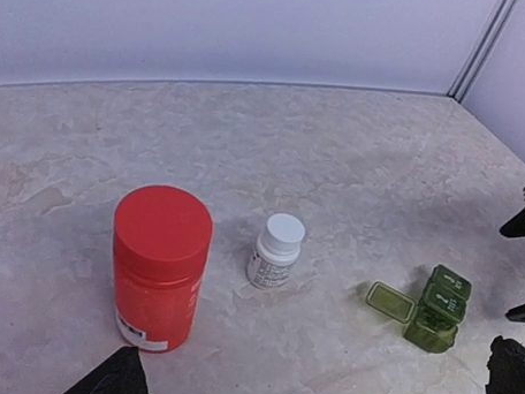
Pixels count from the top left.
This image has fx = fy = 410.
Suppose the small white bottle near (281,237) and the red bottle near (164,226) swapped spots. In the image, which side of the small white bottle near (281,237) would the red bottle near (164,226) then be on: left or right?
right
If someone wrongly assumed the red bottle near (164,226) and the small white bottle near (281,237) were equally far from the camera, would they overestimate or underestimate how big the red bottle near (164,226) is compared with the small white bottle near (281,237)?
overestimate
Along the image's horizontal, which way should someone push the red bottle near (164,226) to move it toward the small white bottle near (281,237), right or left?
right
